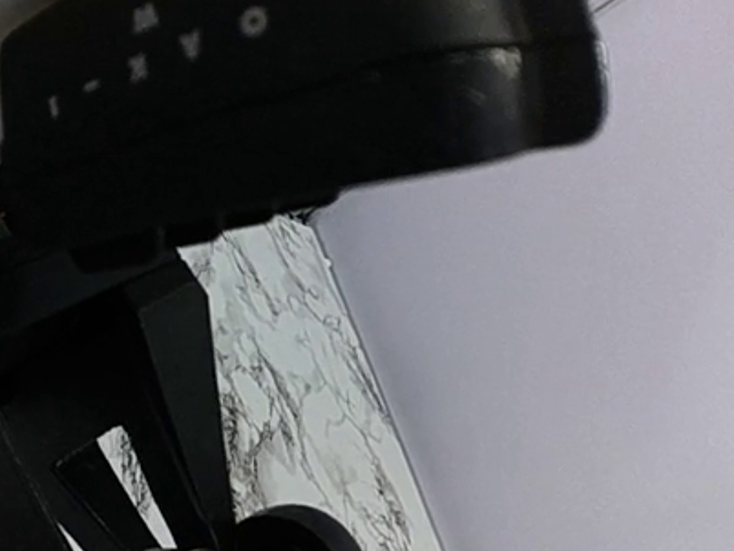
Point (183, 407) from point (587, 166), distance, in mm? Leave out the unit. 697
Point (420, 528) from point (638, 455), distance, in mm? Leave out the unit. 256
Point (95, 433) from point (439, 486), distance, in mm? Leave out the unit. 671
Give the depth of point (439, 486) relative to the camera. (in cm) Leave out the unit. 73
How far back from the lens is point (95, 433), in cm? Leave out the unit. 11
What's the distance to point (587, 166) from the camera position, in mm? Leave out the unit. 717
